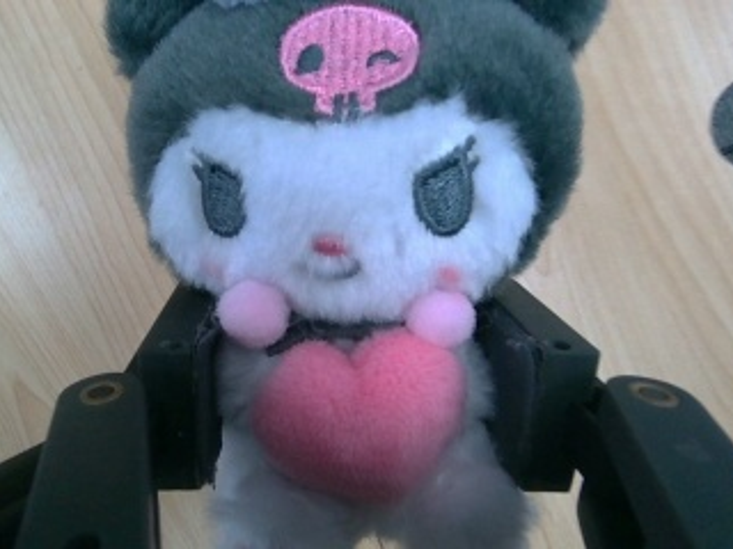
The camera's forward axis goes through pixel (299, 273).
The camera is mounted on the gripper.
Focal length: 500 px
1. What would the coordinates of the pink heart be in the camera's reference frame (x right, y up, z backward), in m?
(0.008, -0.020, -0.071)
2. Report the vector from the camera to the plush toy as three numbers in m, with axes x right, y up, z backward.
(0.008, 0.020, -0.068)
